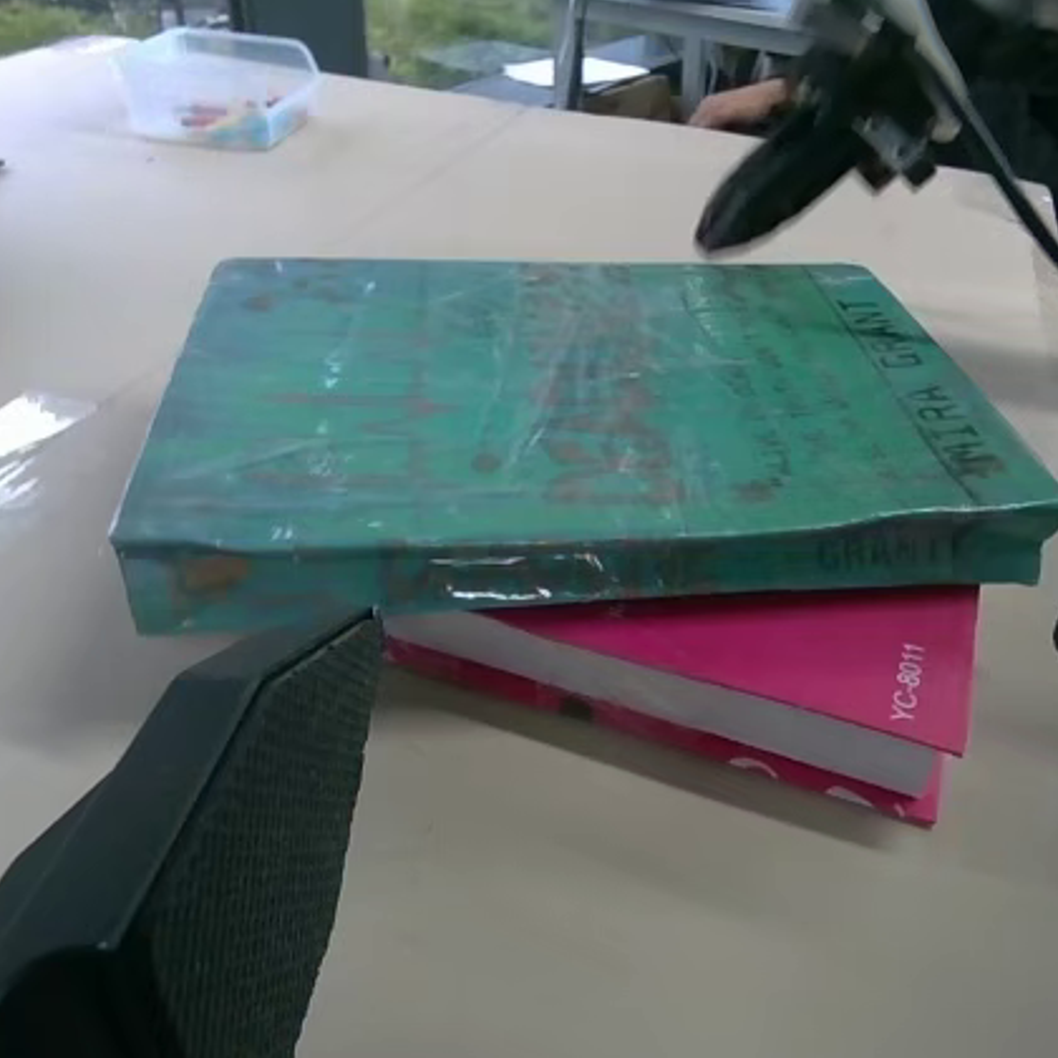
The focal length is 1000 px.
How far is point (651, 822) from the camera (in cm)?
23.0
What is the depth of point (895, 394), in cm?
29.9
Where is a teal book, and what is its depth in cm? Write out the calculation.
Position in the image: (391, 434)
Endpoints: (144, 450), (987, 401)
Apparent size = √((987 − 144)² + (450 − 401)²) = 844 px
Real size ≈ 23.5 cm
Distance from the camera = focal length × real size / apparent size = 1000 × 23.5 / 844 = 27.8 cm
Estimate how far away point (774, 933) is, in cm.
21.2
